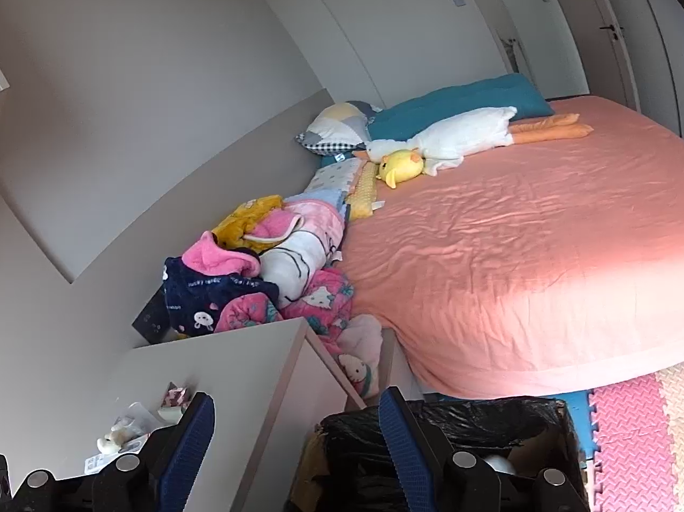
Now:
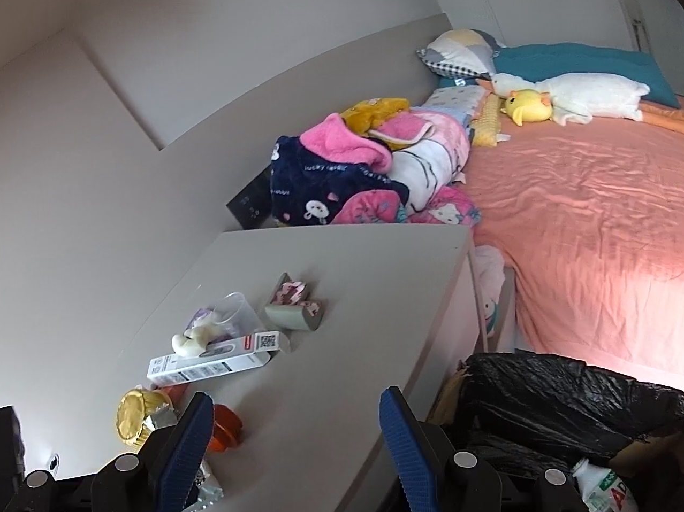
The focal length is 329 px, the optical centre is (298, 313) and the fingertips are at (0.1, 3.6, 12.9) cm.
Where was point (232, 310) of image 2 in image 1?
[136, 416]
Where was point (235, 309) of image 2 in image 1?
[137, 415]
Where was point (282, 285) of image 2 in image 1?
[169, 392]
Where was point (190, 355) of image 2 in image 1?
[112, 452]
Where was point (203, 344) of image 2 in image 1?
[118, 443]
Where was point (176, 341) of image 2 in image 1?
[100, 443]
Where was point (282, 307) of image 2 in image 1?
[170, 409]
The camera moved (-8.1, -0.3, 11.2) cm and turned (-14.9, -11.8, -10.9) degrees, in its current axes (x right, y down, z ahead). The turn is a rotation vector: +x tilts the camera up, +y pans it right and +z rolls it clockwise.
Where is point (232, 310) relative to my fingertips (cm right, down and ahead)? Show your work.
Same point in image 1: (136, 416)
Lens distortion: too large to triangulate
Depth by eye ≈ 35.7 cm
Right of the camera ≈ -7.4 cm
Down from the camera ≈ -0.3 cm
From the fingertips = (right, down, depth) − fingertips = (-7.4, -0.3, 35.7) − (0.1, 3.6, 12.9) = (-7.5, -3.9, 22.8) cm
Would closing now pinch that exact spot? no
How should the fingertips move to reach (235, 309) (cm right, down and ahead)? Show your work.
Same point in image 1: (137, 415)
Lens distortion: too large to triangulate
Depth by eye ≈ 35.5 cm
Right of the camera ≈ -7.0 cm
Down from the camera ≈ -0.4 cm
From the fingertips = (right, down, depth) − fingertips = (-7.0, -0.4, 35.5) − (0.1, 3.6, 12.9) = (-7.1, -4.0, 22.6) cm
Would closing now pinch that exact spot? no
